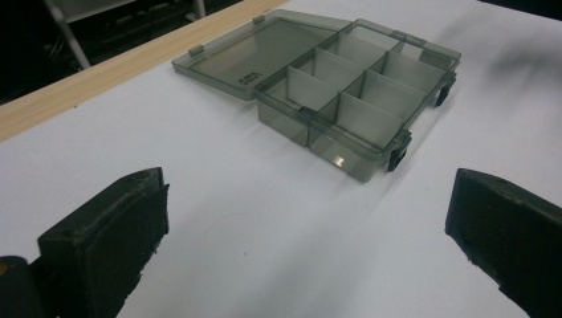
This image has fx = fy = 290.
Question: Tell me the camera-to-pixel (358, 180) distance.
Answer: approx. 25.3 centimeters

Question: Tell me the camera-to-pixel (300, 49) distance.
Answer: approx. 37.9 centimeters

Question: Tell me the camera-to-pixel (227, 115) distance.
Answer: approx. 30.2 centimeters

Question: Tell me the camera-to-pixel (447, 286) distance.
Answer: approx. 19.9 centimeters

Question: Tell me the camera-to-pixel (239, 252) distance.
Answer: approx. 21.1 centimeters

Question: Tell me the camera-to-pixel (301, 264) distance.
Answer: approx. 20.7 centimeters

